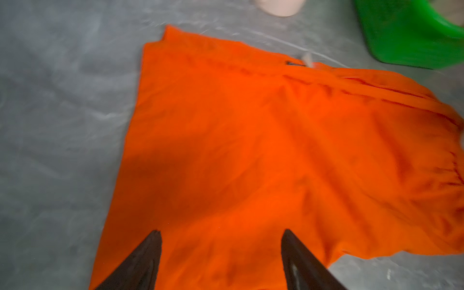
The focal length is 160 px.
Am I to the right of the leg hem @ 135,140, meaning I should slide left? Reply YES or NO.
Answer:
YES
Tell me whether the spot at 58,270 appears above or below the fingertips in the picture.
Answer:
below
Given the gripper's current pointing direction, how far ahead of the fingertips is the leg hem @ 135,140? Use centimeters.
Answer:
11.5
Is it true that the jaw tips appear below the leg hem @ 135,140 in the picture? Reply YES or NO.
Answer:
YES
